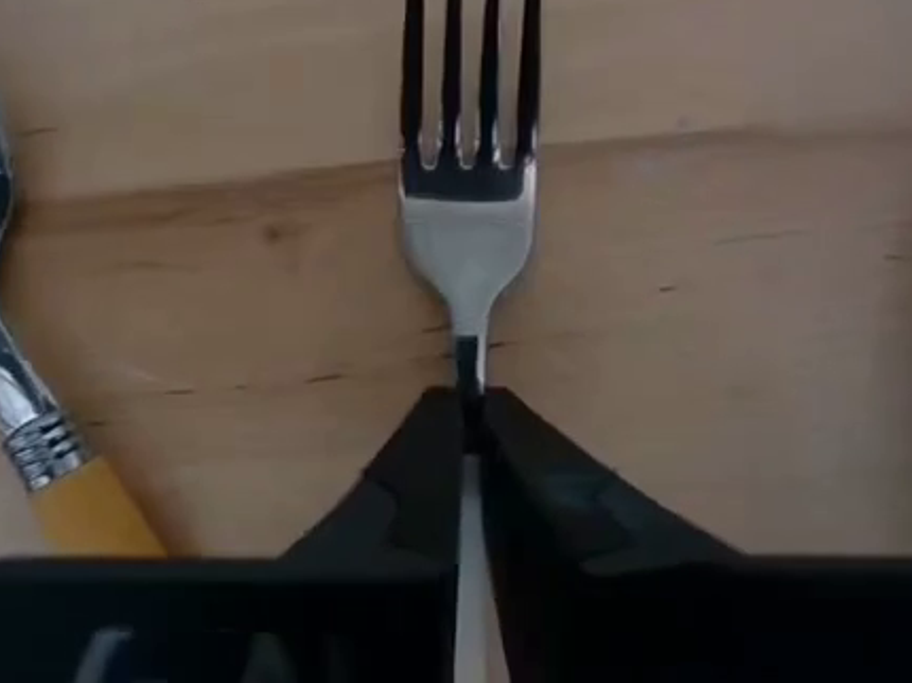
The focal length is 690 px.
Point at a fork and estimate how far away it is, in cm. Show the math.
Location: (469, 198)
Edges: (399, 179), (535, 183)
Apparent span = sqrt((535 - 399)**2 + (183 - 179)**2) = 136 px
Actual span ~ 2.0 cm
Distance from the camera = focal length * actual span / apparent span = 690 * 2.0 / 136 = 10.1 cm
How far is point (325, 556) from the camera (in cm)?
5.8
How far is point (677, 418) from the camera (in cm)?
10.4
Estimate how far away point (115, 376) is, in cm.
10.5
